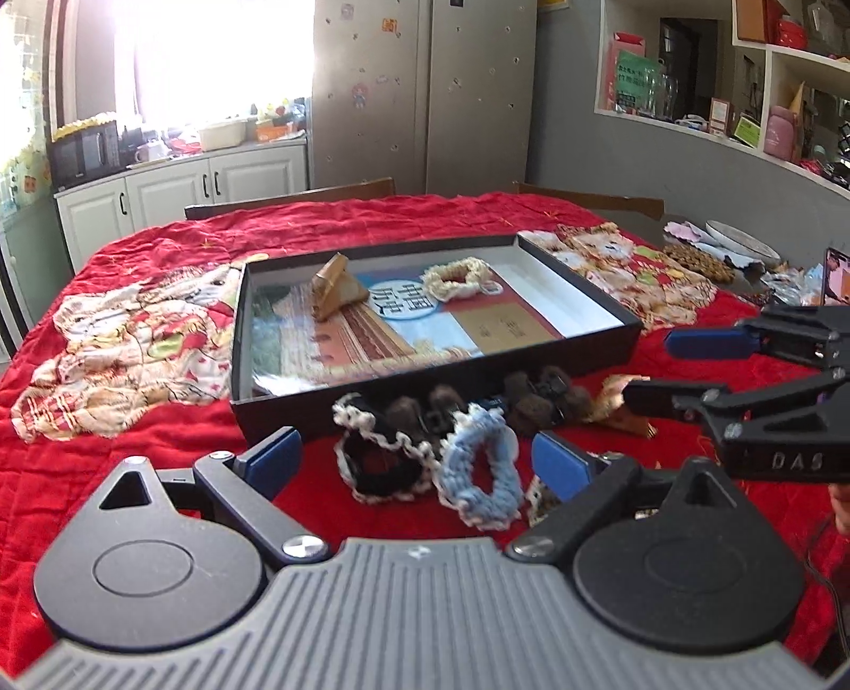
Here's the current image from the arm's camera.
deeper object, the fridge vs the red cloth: fridge
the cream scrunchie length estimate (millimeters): 73
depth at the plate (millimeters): 678
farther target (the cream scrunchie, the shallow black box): cream scrunchie
